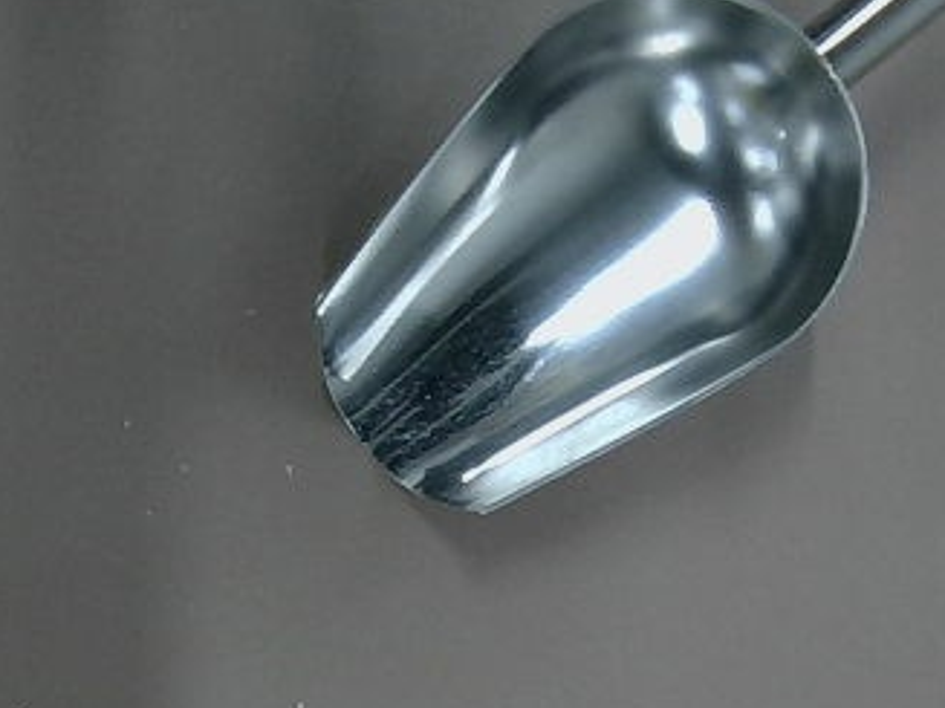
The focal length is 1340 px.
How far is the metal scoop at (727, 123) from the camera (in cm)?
33.0
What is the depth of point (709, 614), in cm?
36.9
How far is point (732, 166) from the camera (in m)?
0.344
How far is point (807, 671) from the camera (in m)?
0.371
